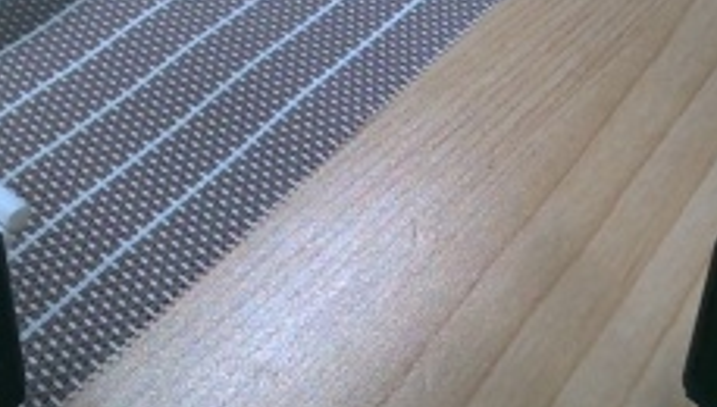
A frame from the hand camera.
Along the viewing direction, how far away is the mat at column 273, row 32? Report lengths in metres.
Approximately 0.145 m
How far would I have to move to get from the spot at column 533, row 73 to the spot at column 230, row 45 in a straight line? Report lengths in metres.
Approximately 0.064 m
How far off is the mat at column 273, row 32 from the spot at column 236, row 308? Report lengths in metres.
Approximately 0.063 m
What distance is the spot at column 486, row 236 from the camera at? Report lengths in metres.
Approximately 0.125 m
Between the spot at column 230, row 45 and the spot at column 236, row 308, what's closest to the camera?
The spot at column 236, row 308
Can you tell how far the spot at column 7, row 98 is from the camera? Report lengths in metres.
Approximately 0.126 m
